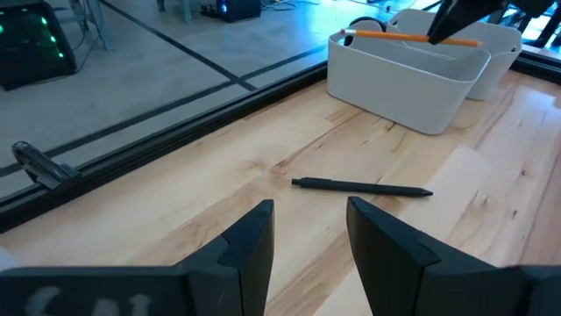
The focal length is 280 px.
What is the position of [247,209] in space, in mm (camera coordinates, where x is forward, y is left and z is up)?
(269, 34, -46)

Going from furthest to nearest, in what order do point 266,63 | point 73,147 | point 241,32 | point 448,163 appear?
1. point 241,32
2. point 266,63
3. point 73,147
4. point 448,163

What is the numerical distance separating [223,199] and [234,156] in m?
0.063

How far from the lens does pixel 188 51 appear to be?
2478 millimetres

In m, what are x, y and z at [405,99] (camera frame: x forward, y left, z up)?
(0.359, -0.155, 0.077)

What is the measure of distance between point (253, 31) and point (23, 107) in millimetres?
2018

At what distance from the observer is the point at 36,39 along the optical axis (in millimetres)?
1915

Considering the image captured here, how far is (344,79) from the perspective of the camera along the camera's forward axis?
1.309 ft

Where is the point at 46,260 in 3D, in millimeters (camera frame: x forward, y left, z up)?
(221, 187, -78)

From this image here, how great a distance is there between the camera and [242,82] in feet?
6.920

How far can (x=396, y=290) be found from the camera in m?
0.069

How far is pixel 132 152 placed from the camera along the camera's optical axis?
297 mm

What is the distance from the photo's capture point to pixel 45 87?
1.953 m

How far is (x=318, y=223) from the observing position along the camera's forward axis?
26.1 cm

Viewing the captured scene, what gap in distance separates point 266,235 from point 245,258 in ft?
0.072

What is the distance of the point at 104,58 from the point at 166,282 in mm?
2841

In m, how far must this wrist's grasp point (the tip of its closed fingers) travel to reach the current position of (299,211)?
0.163

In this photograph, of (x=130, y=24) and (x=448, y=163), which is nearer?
(x=448, y=163)

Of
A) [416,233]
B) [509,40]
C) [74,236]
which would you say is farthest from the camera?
[509,40]

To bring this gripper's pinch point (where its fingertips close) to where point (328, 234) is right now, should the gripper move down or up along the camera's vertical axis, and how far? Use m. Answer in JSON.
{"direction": "down", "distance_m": 0.047}

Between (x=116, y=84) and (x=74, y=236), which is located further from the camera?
(x=116, y=84)

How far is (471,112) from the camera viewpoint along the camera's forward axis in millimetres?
422

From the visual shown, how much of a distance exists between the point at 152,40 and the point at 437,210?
294.7 cm

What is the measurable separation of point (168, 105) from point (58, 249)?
175.9 cm

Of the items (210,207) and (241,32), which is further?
(241,32)

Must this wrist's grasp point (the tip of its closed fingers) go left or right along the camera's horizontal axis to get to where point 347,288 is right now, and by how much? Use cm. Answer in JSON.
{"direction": "right", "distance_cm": 3.9}

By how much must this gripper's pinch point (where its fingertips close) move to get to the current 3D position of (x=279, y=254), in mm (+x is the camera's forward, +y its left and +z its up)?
(126, 14, -59)
